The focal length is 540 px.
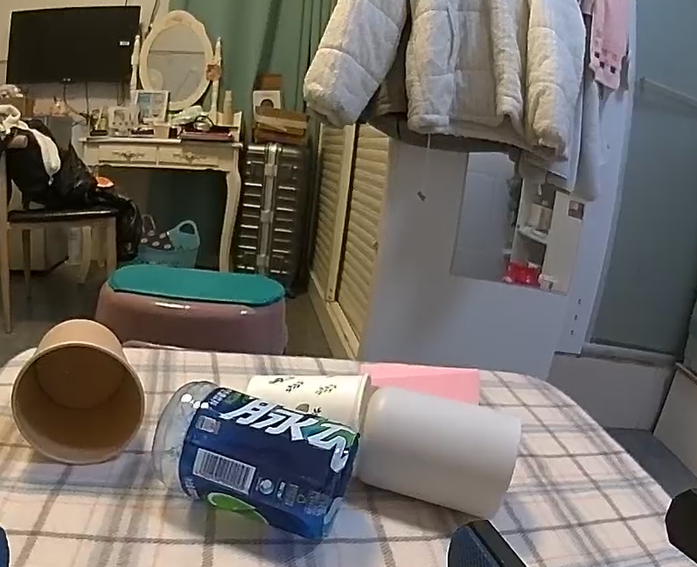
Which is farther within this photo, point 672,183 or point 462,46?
point 672,183

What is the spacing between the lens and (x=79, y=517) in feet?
0.862

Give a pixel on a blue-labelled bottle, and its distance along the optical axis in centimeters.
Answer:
[261,461], 27.4 centimeters

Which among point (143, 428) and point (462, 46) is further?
point (462, 46)

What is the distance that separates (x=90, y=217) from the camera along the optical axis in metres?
1.707

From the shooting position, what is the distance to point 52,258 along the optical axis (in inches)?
98.21

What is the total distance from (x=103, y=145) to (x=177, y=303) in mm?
1769

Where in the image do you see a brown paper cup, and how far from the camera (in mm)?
[78, 402], 338 mm

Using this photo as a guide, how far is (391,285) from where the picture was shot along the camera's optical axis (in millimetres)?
1427

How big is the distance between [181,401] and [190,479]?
4.7 centimetres

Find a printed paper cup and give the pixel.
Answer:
[308,397]

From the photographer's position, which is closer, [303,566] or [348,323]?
[303,566]

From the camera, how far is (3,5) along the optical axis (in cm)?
231.8

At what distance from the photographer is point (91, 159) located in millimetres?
2240

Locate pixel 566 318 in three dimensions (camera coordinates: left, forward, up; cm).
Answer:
(-68.6, 159.0, -8.3)

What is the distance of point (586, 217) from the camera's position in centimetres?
150.7

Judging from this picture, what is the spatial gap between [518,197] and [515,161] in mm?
197

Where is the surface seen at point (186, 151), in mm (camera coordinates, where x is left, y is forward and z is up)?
(707, 2328, 615)

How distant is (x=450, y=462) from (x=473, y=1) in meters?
1.136

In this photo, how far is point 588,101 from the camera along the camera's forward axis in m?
1.324
